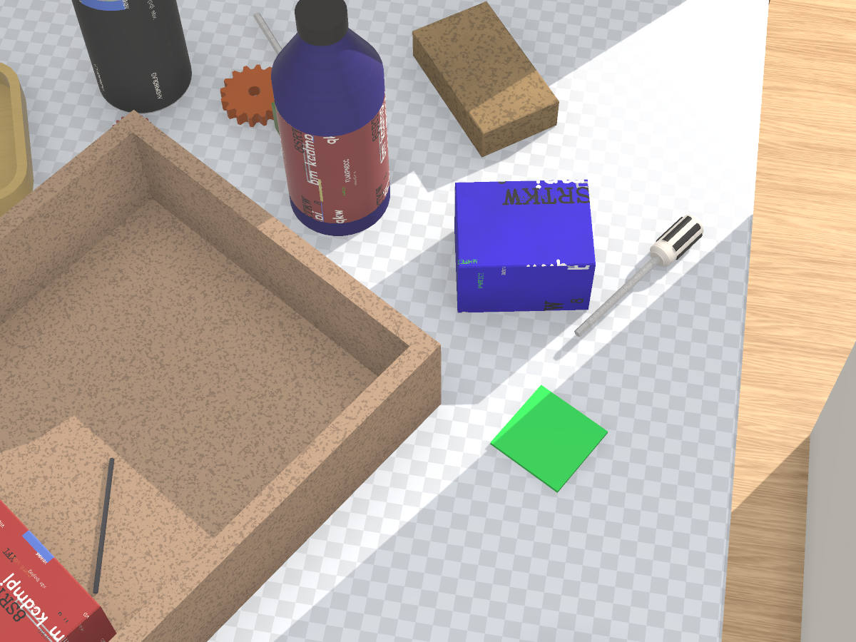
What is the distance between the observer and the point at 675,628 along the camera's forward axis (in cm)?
83.7

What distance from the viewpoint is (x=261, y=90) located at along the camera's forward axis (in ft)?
3.362

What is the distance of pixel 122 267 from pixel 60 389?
0.309 ft

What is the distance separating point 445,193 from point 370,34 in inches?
5.93

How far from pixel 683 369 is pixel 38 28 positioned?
526 mm

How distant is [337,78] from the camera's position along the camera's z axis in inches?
33.70

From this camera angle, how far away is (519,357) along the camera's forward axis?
36.49 inches

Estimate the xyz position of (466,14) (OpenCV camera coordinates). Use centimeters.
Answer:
(2.7, -21.6, 103.5)

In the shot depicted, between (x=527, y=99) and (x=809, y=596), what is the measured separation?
2.915ft

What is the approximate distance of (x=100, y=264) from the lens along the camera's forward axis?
961 mm

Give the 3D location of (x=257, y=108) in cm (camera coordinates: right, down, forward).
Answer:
(-11.8, -14.7, 101.7)

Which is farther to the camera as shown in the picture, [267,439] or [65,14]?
[65,14]

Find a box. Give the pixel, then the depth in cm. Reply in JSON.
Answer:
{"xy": [485, 78], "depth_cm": 100.6}

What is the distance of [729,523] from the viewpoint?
87.1cm

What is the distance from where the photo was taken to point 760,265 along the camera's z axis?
1937 mm

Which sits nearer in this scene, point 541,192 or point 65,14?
point 541,192

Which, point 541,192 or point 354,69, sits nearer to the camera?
point 354,69

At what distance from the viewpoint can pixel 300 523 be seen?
841 mm
